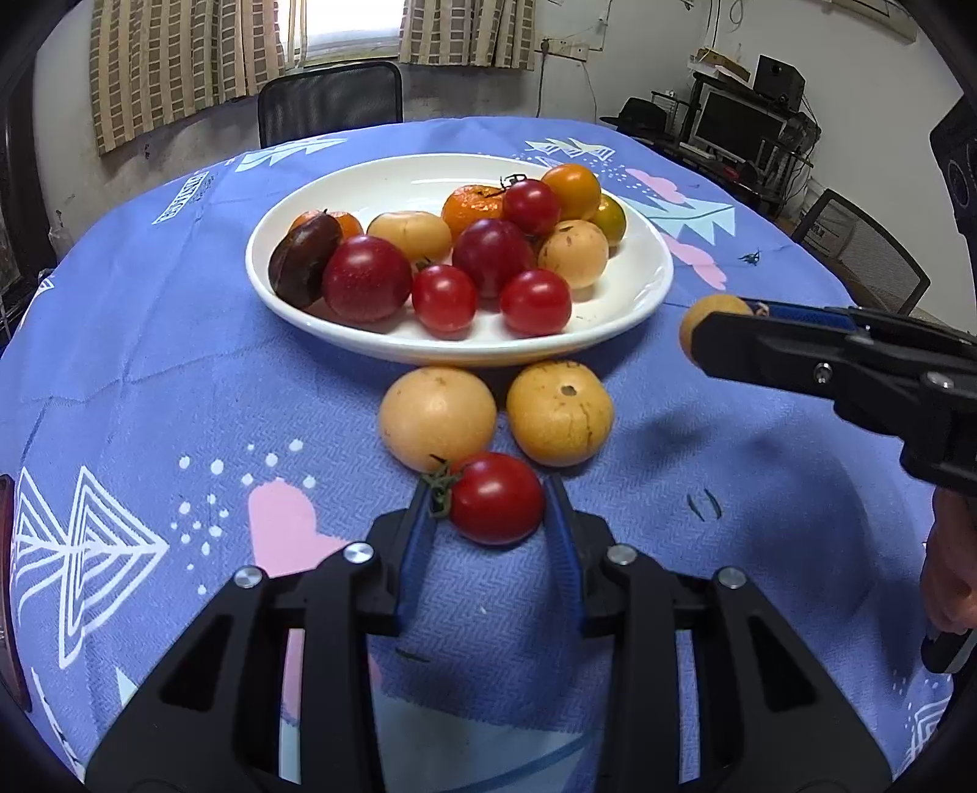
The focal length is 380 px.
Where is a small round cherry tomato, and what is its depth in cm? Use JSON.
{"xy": [496, 498], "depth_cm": 10.4}
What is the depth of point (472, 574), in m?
0.111
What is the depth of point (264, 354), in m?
0.163
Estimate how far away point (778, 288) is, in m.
0.255
